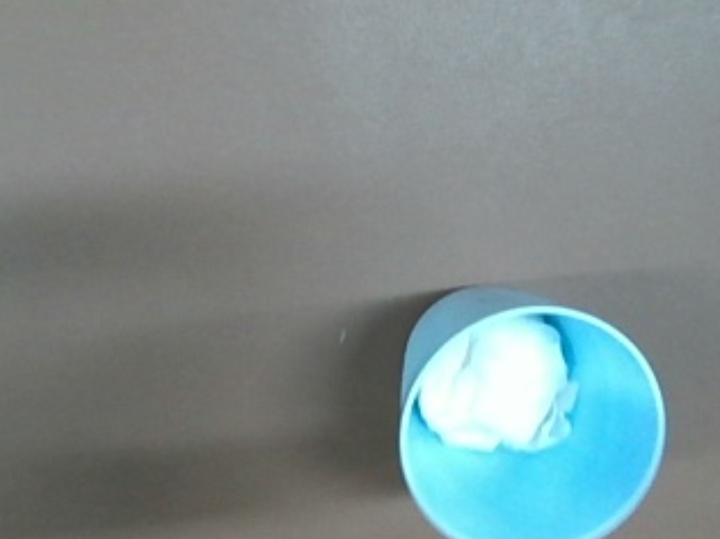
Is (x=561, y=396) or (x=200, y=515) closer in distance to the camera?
(x=561, y=396)

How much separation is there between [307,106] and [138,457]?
14.3 cm

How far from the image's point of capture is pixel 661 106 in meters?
0.314

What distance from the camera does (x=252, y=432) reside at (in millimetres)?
327

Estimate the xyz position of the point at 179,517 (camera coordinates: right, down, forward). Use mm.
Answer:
(-69, 94, 331)

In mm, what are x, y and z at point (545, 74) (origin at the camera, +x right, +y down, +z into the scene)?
(64, -67, 310)

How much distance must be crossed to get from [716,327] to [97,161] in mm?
232

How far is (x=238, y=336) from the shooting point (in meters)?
0.320

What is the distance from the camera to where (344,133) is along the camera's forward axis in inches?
12.19

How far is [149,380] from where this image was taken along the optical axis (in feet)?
1.053

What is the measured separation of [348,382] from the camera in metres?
0.325

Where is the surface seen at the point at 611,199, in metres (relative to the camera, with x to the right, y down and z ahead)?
(0.090, -0.025, 0.319)

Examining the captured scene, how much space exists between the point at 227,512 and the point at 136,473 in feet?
0.122

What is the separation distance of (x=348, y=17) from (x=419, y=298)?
0.100 m

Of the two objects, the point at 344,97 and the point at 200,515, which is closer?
the point at 344,97

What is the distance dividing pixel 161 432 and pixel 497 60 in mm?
179

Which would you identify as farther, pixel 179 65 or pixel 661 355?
pixel 661 355

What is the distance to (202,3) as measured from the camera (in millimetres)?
300

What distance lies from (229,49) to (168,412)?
5.15 inches

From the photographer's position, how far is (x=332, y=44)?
0.999ft

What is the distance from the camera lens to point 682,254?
1.061 ft
